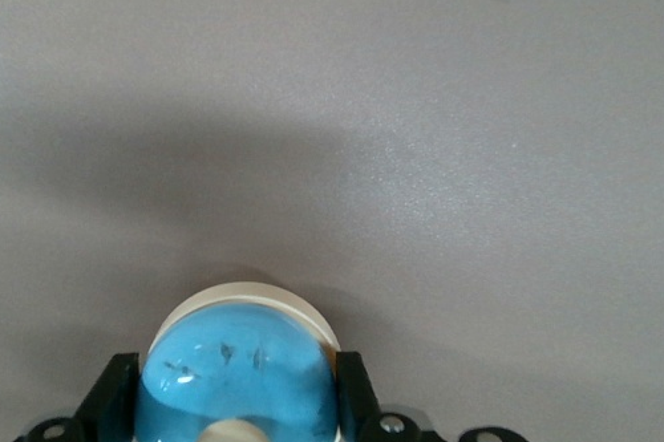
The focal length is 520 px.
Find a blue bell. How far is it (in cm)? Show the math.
Pixel: (237, 397)
Endpoints: (138, 393), (336, 393)
Span in pixels = 336 - 138 = 198 px
Physical span ~ 5.3 cm
Depth = focal length * physical span / span in pixels = 520 * 5.3 / 198 = 13.9 cm
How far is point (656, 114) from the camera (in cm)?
17.6
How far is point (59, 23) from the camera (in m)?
0.183
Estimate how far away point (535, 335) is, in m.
0.182
